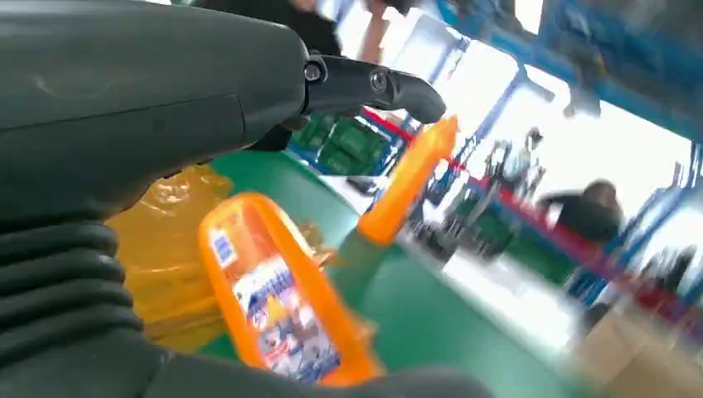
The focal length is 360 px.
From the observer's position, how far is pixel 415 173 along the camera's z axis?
656mm

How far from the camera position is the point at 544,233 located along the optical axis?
2075mm
